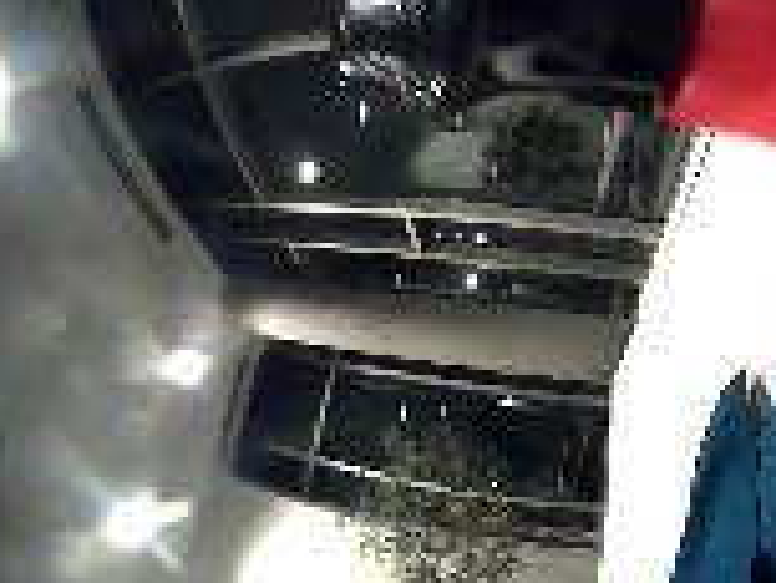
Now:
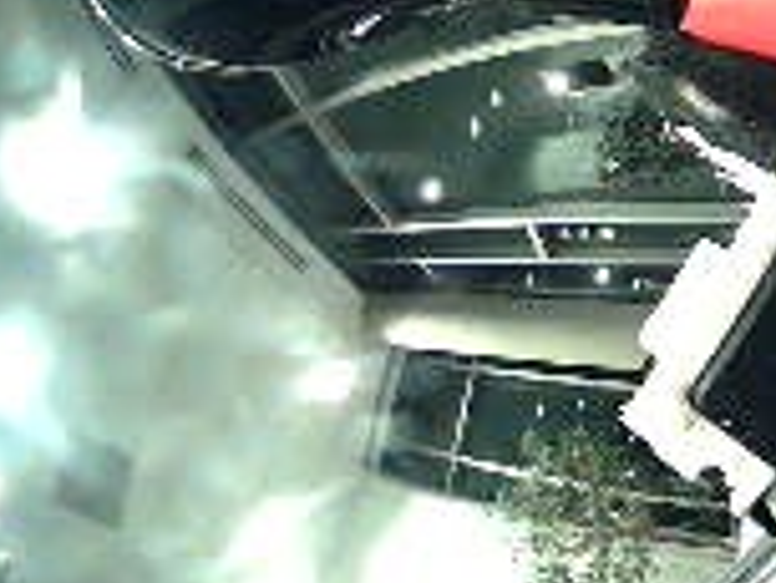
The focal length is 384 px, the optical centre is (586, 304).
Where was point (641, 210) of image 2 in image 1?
[517, 215]
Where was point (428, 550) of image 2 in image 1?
[289, 555]
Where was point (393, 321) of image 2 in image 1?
[254, 309]
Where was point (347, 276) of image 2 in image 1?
[211, 254]
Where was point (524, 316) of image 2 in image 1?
[391, 313]
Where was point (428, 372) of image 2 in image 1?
[287, 366]
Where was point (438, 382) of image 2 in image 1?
[297, 377]
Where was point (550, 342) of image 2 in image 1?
[415, 341]
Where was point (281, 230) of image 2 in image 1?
[153, 196]
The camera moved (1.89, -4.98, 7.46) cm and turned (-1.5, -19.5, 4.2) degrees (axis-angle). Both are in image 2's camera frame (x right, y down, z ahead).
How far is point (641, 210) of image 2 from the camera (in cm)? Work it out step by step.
Match in image 1: (517, 215)
Lens distortion: small
Corrected for the turn = (517, 215) rotated by (1.5, 19.5, -4.2) degrees = (642, 205)
Parallax in y = 205 - 210 = -5 px, too small to triangulate
Depth ~ 252.3 cm
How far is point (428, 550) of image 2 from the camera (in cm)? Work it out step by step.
Match in image 1: (289, 555)
Lens distortion: too large to triangulate
Depth ~ 318.0 cm
